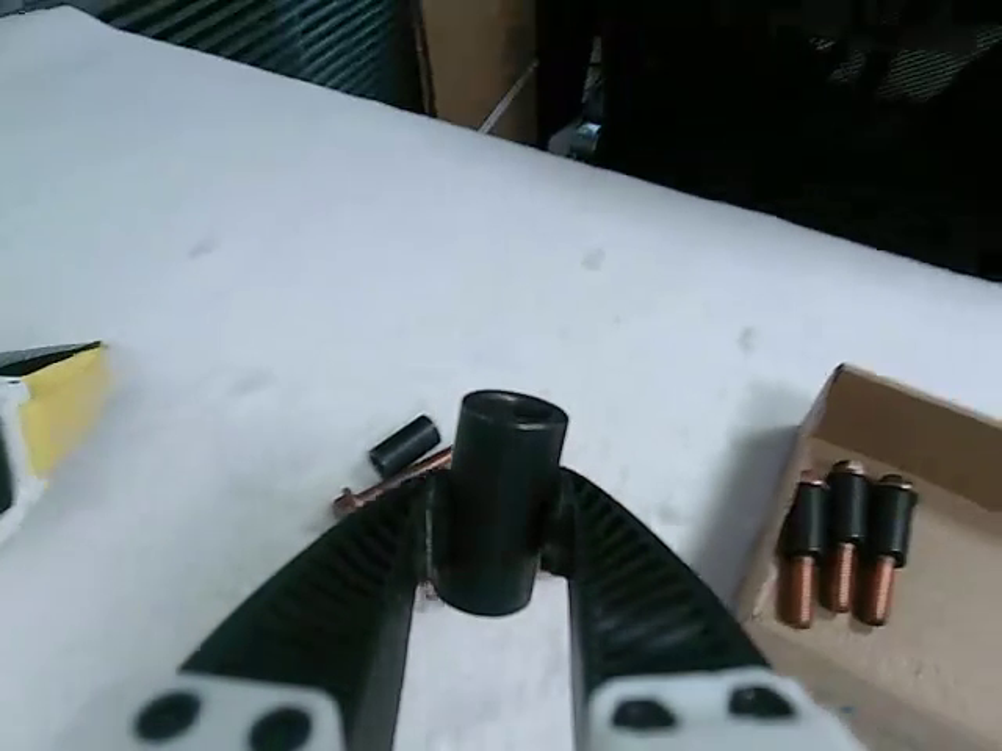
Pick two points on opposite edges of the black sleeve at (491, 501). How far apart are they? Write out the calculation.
Actual span ≈ 1.9 cm
Edges: (448, 490), (548, 517)
Span in pixels = √((548 - 448)² + (517 - 490)²) = 104 px
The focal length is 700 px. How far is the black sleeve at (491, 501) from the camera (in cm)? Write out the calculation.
Distance from the camera = focal length × actual span / span in pixels = 700 × 1.9 / 104 = 12.8 cm
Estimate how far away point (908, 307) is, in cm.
44.1
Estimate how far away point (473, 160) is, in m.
0.534
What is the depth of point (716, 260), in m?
0.464
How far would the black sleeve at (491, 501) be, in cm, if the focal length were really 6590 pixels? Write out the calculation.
Distance from the camera = focal length × actual span / span in pixels = 6590 × 1.9 / 104 = 120.4 cm
